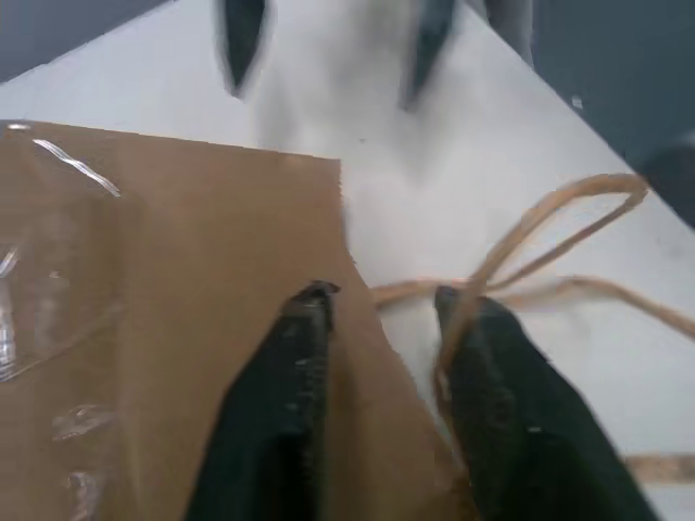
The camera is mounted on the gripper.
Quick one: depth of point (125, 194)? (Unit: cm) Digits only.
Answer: 12.8
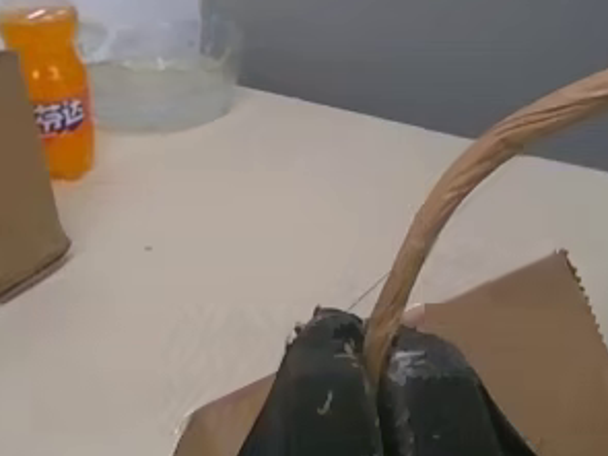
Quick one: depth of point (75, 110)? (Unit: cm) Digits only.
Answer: 59.3
